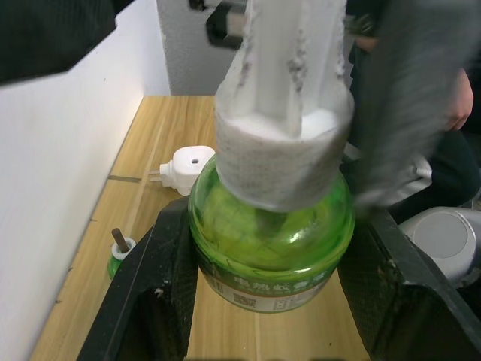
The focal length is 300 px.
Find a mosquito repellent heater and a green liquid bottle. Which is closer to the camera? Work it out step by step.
Mosquito repellent heater: pixel (186, 169), depth ~ 36.7 cm
Green liquid bottle: pixel (270, 233), depth ~ 6.0 cm
Compare the depths: 6.0 < 36.7
Closer to the camera: green liquid bottle
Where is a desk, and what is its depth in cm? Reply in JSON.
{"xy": [161, 121], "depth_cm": 50.9}
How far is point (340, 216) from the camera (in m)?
0.07
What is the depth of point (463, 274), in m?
0.33
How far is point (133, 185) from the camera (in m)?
0.40
